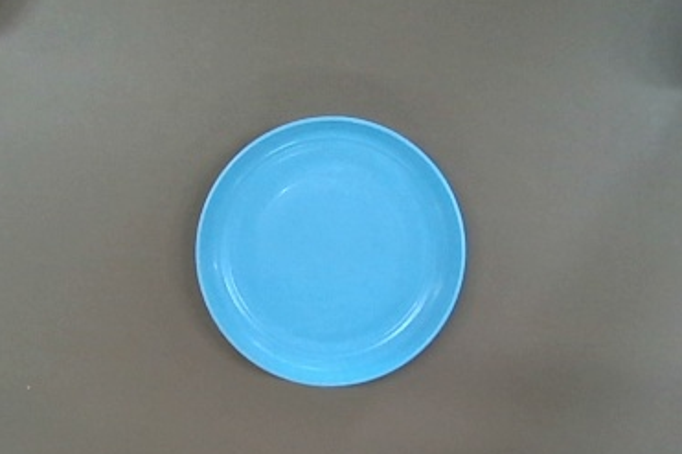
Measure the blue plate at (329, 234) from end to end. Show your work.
True span ≈ 19.9 cm
Edge pixels: (330, 118), (330, 385)
Span in pixels = 385 − 118 = 267 px
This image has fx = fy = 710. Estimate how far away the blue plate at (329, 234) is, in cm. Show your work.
Distance from the camera = focal length × true span / span in pixels = 710 × 19.9 / 267 = 52.9 cm
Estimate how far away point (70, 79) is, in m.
0.52
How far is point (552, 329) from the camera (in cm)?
55.7
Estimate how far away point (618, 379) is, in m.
0.56
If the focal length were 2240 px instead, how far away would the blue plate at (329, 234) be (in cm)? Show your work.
Distance from the camera = focal length × true span / span in pixels = 2240 × 19.9 / 267 = 167.0 cm
